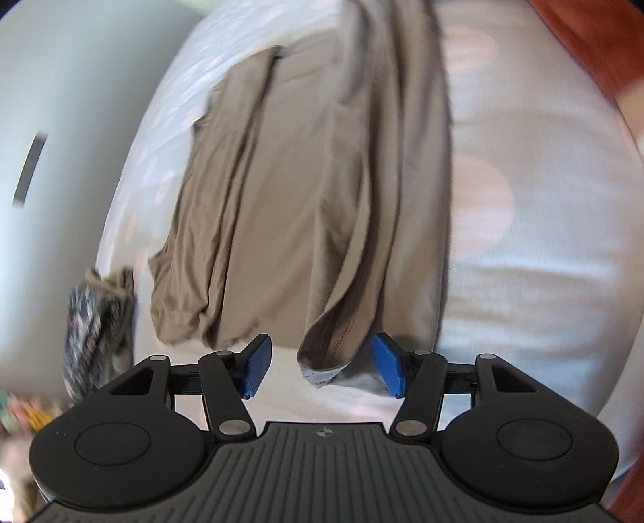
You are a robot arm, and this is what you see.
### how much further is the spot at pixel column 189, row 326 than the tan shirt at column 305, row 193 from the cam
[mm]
Something like 57 mm.

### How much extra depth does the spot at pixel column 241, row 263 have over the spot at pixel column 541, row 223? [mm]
About 138 mm further away.

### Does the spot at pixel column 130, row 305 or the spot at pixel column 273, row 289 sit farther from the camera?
The more distant is the spot at pixel column 130, row 305.

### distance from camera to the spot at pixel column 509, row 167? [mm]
Somewhere near 151 mm.

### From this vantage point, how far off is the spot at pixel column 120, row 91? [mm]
Around 1271 mm.

